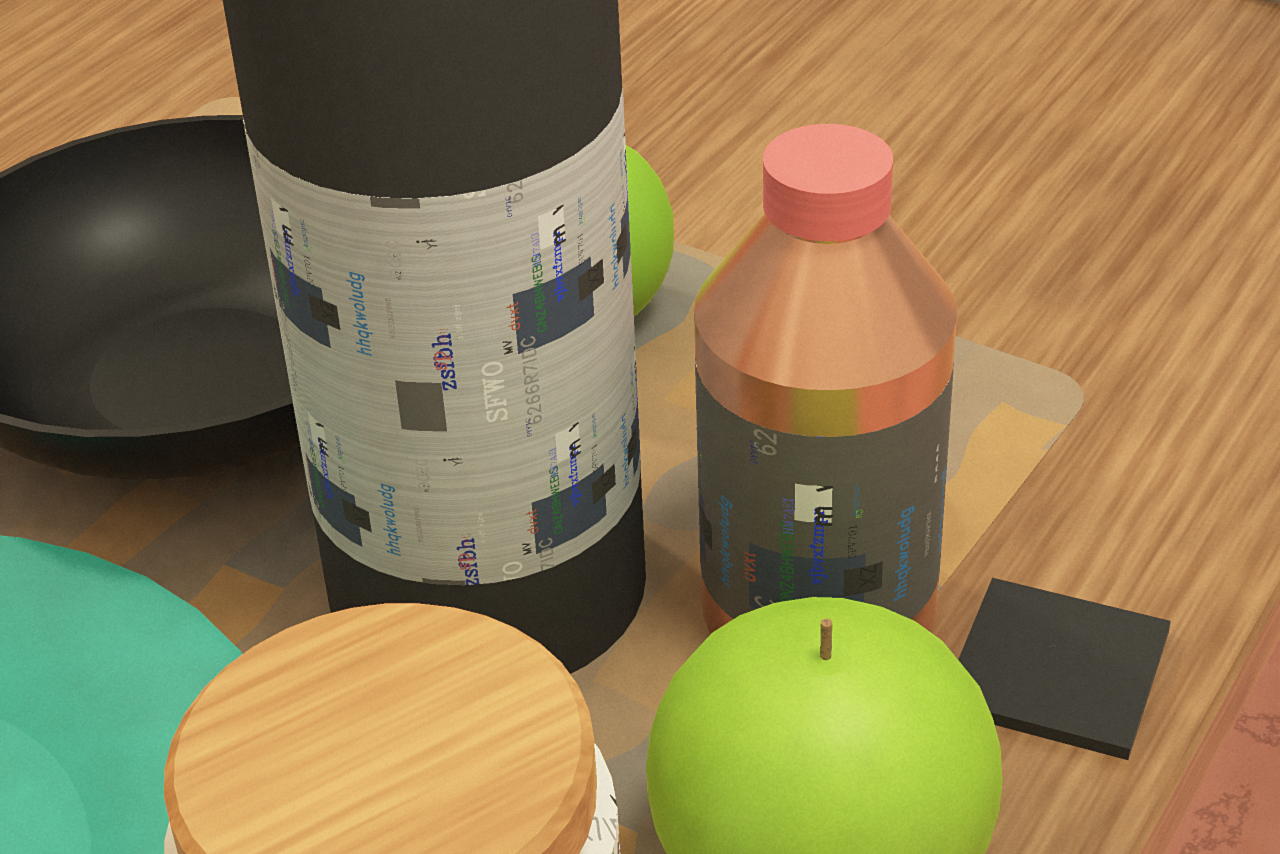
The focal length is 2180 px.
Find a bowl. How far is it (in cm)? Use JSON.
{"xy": [140, 306], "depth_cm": 70.3}
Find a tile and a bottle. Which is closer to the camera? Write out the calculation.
Tile: pixel (1064, 666), depth ≈ 56.5 cm
Bottle: pixel (823, 393), depth ≈ 50.6 cm
Depths: 50.6 < 56.5
Closer to the camera: bottle
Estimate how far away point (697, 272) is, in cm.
71.5
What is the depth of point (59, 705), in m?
0.562
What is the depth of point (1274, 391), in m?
0.656
